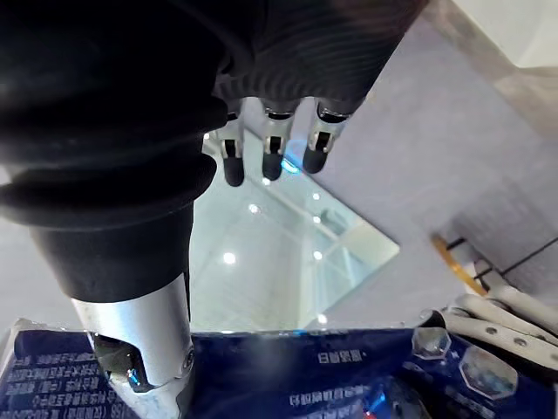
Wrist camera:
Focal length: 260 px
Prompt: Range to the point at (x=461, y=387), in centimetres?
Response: It's roughly 14.4 cm from the lens.

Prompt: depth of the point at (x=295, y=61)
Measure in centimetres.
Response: Somewhere near 8.0 cm.

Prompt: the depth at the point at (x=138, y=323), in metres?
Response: 0.066 m from the camera.

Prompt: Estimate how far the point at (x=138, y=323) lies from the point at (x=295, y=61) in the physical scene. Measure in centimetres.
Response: Estimated: 8.5 cm.

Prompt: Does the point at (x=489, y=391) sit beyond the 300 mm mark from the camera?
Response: No

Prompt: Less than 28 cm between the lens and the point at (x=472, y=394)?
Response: Yes

